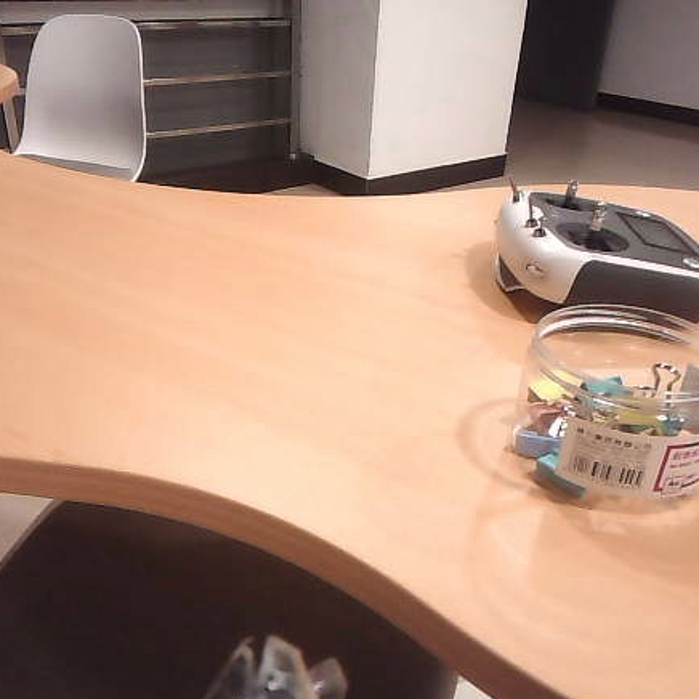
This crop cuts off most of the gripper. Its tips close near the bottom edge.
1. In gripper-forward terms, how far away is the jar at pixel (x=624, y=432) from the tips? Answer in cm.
22 centimeters.
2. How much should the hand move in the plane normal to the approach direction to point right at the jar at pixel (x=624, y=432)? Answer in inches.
Right 6 inches and down 4 inches.
